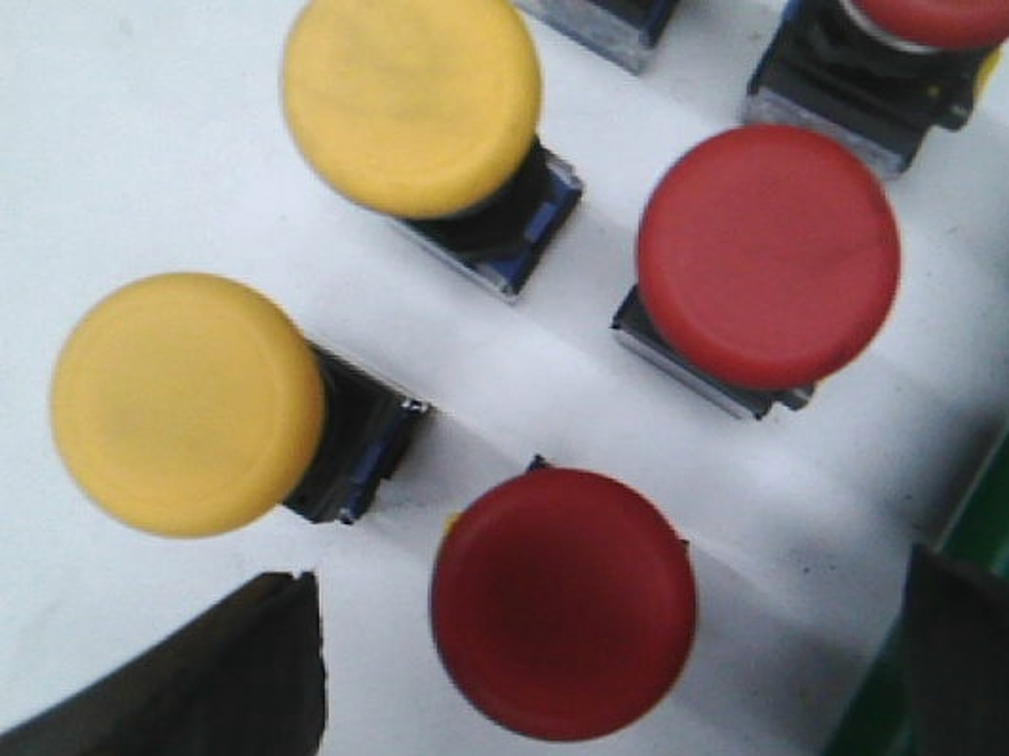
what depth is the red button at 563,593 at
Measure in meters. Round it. about 0.13 m
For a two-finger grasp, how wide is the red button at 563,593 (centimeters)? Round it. about 4 cm
